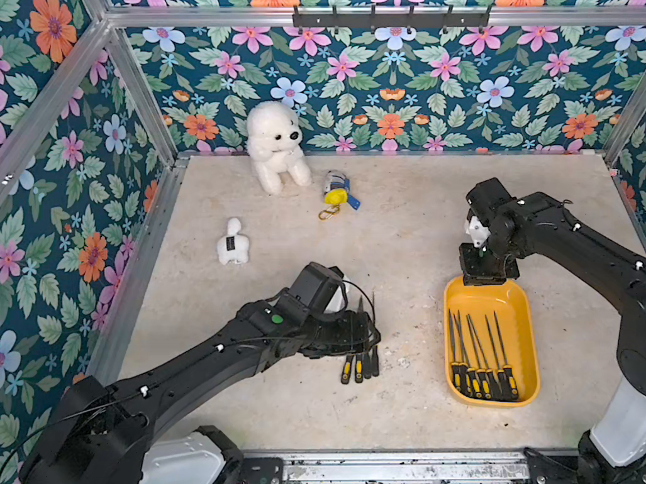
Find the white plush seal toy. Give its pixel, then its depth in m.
(274, 134), 1.031 m
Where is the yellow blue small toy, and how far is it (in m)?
(335, 188), 1.096 m
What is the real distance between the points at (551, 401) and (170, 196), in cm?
97.9
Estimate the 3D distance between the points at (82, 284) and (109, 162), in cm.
27.1
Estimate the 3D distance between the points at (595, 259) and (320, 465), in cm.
56.7
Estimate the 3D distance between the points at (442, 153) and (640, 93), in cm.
48.8
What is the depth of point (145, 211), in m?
1.17
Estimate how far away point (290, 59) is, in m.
1.05
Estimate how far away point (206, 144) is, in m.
1.25
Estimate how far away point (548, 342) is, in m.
0.91
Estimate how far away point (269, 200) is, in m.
1.14
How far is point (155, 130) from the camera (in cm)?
117.8
